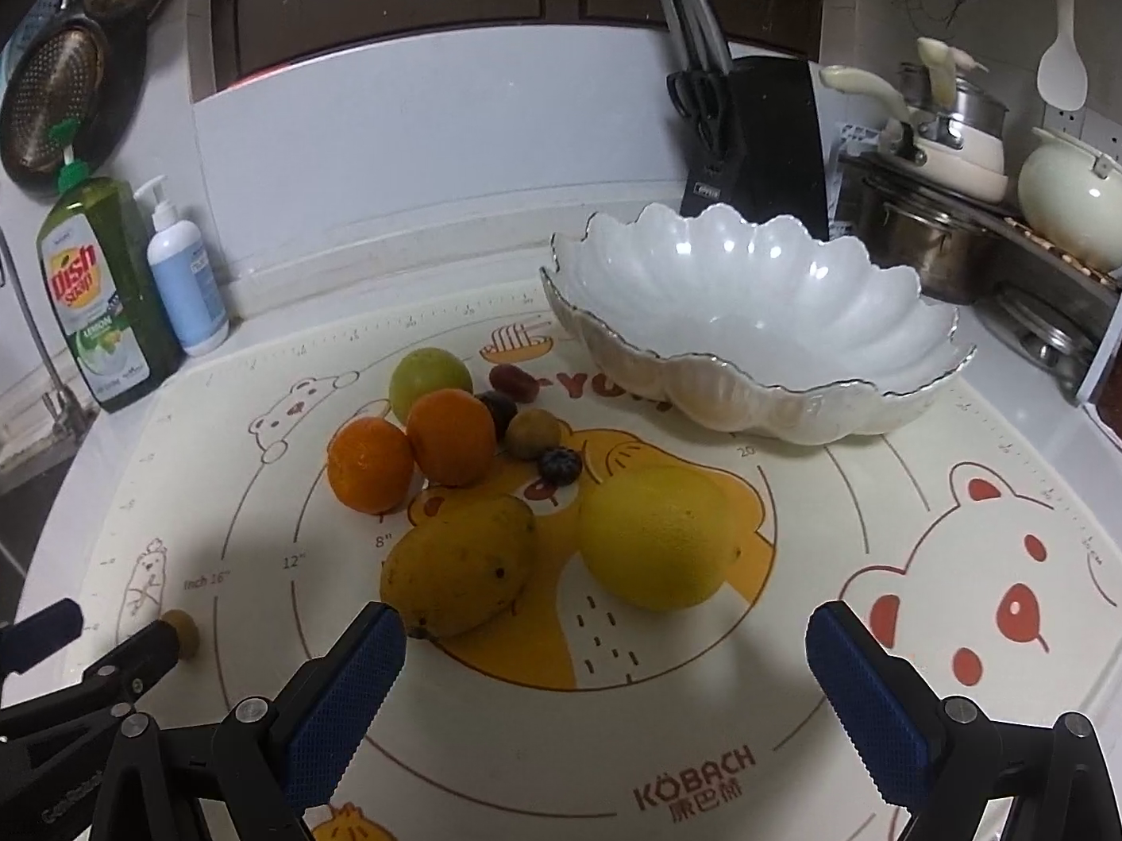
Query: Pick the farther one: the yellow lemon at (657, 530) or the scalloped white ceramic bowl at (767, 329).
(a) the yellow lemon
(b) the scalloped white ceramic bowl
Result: b
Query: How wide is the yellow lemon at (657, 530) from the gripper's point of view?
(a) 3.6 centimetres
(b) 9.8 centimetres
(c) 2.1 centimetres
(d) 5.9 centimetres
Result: d
